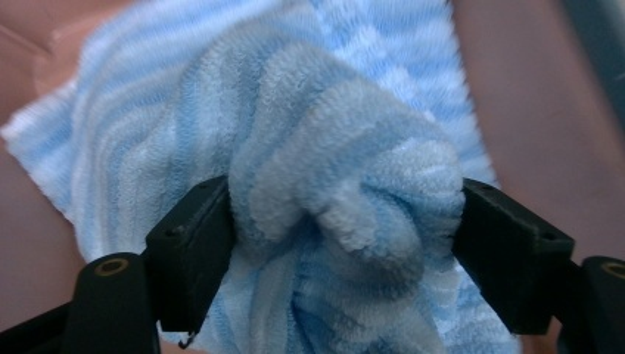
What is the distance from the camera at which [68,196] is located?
0.142 metres

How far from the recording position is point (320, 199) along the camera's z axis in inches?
3.15

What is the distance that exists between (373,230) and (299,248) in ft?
0.080

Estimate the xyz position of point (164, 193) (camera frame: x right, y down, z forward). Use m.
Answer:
(-0.047, 0.005, 0.101)

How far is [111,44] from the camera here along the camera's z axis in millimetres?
140

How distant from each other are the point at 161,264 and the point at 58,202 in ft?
0.364

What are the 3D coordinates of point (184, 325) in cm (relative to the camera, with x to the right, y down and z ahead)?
(-2.8, 3.2, 7.0)

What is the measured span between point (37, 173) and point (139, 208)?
7.7 cm

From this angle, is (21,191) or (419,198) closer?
(419,198)

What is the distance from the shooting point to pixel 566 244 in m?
0.066

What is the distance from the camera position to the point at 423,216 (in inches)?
3.31

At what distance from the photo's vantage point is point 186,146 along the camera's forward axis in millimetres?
97

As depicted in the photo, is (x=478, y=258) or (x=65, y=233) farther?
(x=65, y=233)

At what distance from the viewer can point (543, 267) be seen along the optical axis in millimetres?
67

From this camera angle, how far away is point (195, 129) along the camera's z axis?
9.6 centimetres

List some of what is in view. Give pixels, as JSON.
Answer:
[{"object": "blue-and-white striped towel", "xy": [325, 148]}]

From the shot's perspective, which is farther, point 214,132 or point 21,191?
point 21,191
